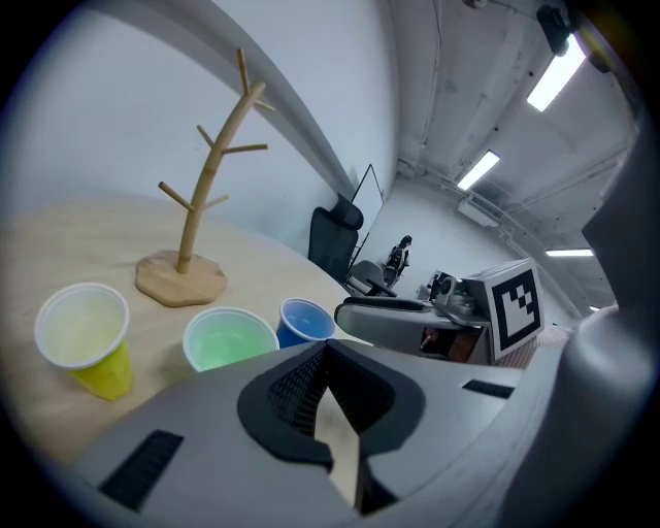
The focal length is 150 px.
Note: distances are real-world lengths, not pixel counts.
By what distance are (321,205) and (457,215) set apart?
3.69m

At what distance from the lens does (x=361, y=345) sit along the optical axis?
9.3 cm

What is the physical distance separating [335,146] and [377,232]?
9.784 feet

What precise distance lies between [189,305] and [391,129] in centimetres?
273.8

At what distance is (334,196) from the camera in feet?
5.76

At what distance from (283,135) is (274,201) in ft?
1.47

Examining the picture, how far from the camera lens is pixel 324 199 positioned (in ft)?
5.24

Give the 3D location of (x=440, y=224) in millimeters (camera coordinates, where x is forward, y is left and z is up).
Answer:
(3287, -2802, 853)

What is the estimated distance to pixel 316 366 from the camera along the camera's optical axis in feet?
0.28

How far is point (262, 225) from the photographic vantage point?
1.07 m

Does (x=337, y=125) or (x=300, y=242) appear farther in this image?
(x=300, y=242)

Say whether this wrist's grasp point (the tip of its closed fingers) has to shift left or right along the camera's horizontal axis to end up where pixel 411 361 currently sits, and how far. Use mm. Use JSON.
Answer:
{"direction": "right", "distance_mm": 37}

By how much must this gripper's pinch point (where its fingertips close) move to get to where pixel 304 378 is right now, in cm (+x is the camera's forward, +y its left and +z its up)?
(-3.6, 2.0, -1.4)

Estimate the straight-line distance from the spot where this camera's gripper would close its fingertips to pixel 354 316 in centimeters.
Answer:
1.8

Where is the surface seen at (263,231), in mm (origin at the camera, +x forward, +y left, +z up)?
(1113, 476, 206)

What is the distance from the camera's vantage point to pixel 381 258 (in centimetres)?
372.0

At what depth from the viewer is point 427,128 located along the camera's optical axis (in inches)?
65.74

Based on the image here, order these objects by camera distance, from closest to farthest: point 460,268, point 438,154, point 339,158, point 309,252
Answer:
point 309,252, point 339,158, point 438,154, point 460,268

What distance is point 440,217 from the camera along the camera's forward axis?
3284 millimetres

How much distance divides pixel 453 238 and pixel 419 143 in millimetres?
2370

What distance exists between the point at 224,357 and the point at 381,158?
2592mm

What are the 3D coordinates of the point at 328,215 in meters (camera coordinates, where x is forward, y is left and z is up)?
(0.914, -0.009, 0.264)

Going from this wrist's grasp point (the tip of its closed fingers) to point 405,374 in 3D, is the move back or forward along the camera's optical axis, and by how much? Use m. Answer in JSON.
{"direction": "back", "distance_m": 0.053}

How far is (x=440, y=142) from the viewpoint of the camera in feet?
6.45

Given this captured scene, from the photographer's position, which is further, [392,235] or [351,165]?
[392,235]

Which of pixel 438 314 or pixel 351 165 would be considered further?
pixel 351 165

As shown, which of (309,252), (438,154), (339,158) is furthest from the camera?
(438,154)
